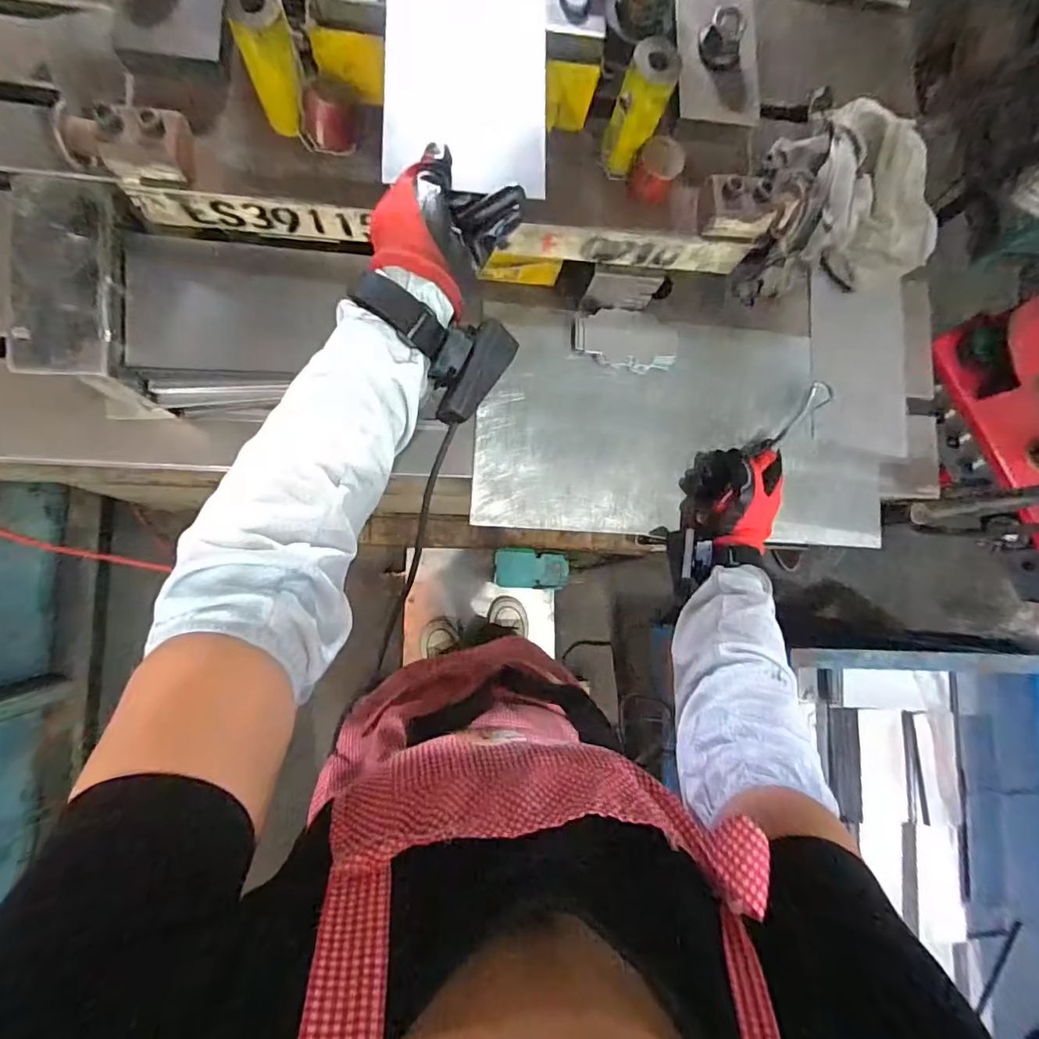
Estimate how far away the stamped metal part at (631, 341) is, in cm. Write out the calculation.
Endpoints: (572, 328), (678, 349)
True size ≈ 12.5 cm
Size in the image = sqrt((678 - 572)^2 + (349 - 328)^2) = 108 px
Focal length ≈ 530 px
Distance = focal length * true size / size in the image = 530 * 12.5 / 108 = 61.3 cm
